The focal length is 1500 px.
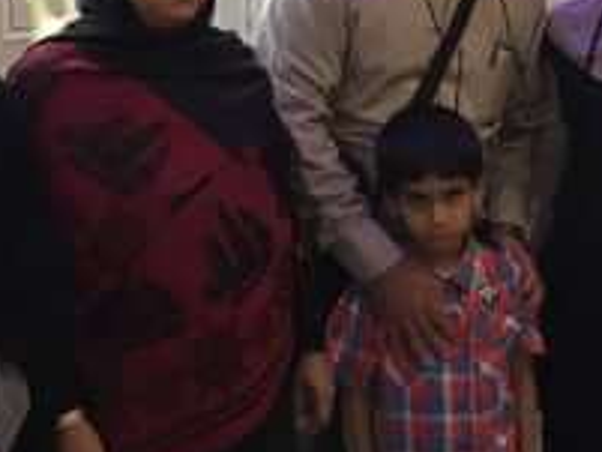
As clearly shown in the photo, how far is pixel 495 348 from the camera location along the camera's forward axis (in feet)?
6.45

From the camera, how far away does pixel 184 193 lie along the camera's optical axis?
5.68ft

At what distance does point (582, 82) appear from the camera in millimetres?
1996

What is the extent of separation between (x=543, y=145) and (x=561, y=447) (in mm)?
420

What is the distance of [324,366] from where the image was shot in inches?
77.3

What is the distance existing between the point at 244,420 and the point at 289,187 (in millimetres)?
301

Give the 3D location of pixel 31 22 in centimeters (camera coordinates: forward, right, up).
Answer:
(379, -68, 51)

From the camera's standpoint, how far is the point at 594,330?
2014 mm

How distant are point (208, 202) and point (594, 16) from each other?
626 mm

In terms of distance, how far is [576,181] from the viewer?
2007 mm

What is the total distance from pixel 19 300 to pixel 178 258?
19 cm

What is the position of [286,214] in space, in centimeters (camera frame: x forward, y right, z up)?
(188, -2, 2)

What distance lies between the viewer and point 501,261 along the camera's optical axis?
6.50 feet

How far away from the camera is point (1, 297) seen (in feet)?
5.32

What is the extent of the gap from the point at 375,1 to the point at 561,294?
473mm

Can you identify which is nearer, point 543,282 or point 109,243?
point 109,243

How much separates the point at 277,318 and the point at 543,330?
0.42 metres

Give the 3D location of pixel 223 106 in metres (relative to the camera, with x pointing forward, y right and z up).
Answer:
(1.79, -0.09, 0.14)

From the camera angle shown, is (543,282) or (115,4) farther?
(543,282)

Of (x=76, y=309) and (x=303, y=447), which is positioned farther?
(x=303, y=447)

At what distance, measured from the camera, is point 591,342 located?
2021mm
